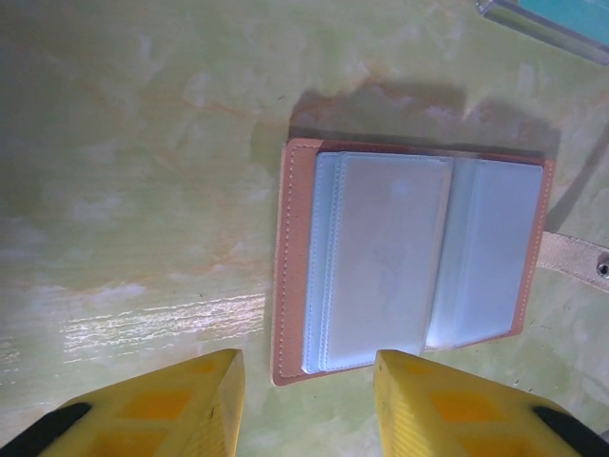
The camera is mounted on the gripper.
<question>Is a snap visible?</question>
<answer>Yes</answer>
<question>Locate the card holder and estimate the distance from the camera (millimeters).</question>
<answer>[390, 257], 163 millimeters</answer>
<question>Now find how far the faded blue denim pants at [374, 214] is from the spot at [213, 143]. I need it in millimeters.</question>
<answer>I'd need a view that shows the faded blue denim pants, and this one doesn't.</answer>
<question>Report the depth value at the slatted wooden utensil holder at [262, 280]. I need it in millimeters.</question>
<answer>The camera can't see the slatted wooden utensil holder from here.</answer>
